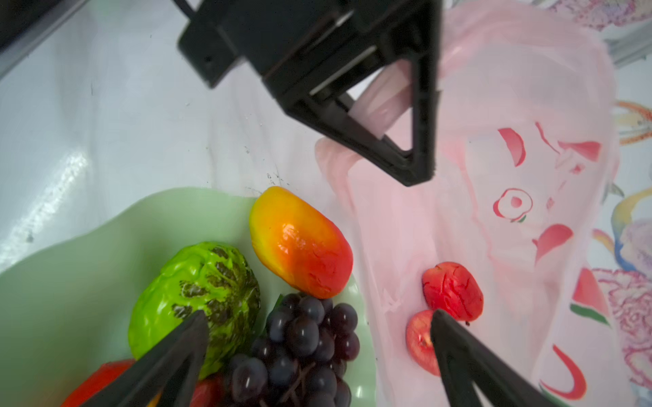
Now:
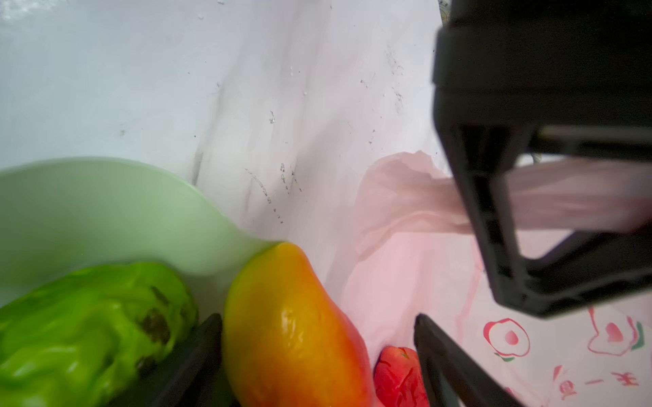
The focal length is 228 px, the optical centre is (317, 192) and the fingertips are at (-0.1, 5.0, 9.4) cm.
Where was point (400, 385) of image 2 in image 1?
[441, 290]
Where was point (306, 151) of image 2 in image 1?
[284, 159]
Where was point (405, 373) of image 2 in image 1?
[441, 280]
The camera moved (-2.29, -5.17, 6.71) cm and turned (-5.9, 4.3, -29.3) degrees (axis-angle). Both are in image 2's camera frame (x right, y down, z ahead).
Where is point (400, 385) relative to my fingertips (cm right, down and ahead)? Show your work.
Same point in image 1: (441, 290)
Lens distortion: small, but non-square pixels can throw off triangulation
Depth by eye ≈ 25.4 cm
Right of the camera ≈ 9.3 cm
Down from the camera ≈ 20.1 cm
From the fingertips = (right, down, depth) - fingertips = (9.3, 20.1, 25.4) - (-0.1, 5.0, 9.4) = (9.4, 15.1, 16.0) cm
Is that point where the fingertips would close? no
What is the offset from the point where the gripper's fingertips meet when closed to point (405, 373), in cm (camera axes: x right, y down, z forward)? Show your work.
Same point in image 1: (441, 280)
Lens distortion: small, but non-square pixels can throw off triangulation
Depth by eye ≈ 25.7 cm
Right of the camera ≈ 10.0 cm
Down from the camera ≈ 19.1 cm
From the fingertips = (right, down, depth) - fingertips = (10.0, 19.1, 25.7) - (-0.1, 5.0, 9.4) = (10.1, 14.1, 16.3) cm
Is that point where the fingertips would close? no
